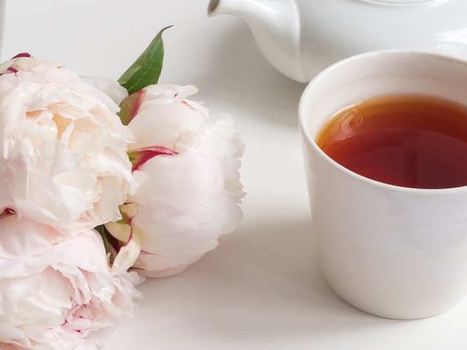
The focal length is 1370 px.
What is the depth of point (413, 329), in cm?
59.4
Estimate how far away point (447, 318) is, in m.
0.599
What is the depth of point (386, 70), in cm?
60.1
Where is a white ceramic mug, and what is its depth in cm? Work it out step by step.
Position in the image: (402, 220)
Endpoints: (367, 311), (459, 59)
Size in the image = √((459 − 367)² + (311 − 59)²) = 268 px
True size ≈ 11.2 cm
Distance from the camera = focal length × true size ÷ size in the image = 1370 × 11.2 ÷ 268 = 57.3 cm
